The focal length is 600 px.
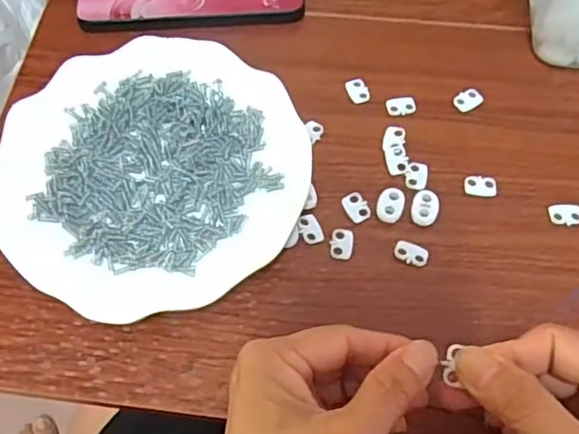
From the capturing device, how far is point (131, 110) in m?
0.381

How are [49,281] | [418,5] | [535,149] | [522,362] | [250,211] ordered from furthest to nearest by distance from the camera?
1. [418,5]
2. [535,149]
3. [250,211]
4. [49,281]
5. [522,362]

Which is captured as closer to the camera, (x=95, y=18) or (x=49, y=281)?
(x=49, y=281)

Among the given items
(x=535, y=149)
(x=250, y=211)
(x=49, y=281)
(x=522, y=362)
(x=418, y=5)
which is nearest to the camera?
(x=522, y=362)

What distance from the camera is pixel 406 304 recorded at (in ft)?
1.111

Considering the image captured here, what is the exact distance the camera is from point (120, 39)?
1.370 feet

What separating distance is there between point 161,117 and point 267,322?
0.488ft

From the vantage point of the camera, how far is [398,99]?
0.401m

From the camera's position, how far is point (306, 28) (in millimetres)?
430

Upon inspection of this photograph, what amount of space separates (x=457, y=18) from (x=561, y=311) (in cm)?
21.8

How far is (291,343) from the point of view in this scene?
0.264 meters

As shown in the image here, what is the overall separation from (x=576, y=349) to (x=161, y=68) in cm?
28.6

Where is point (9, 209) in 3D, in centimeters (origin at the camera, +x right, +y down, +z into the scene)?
(-16.1, -0.4, 33.6)

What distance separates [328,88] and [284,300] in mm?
153

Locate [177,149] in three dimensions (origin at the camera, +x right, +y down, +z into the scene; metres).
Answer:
(-0.070, -0.042, 0.371)

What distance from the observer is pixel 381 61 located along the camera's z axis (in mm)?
416

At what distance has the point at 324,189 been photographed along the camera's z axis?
0.372 meters

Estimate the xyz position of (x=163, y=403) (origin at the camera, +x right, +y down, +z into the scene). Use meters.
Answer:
(-0.066, 0.097, 0.311)

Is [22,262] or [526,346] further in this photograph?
[22,262]

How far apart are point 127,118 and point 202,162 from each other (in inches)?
2.36

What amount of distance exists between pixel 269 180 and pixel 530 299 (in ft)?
0.528

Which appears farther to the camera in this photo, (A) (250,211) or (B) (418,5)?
(B) (418,5)

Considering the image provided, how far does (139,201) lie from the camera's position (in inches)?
13.96
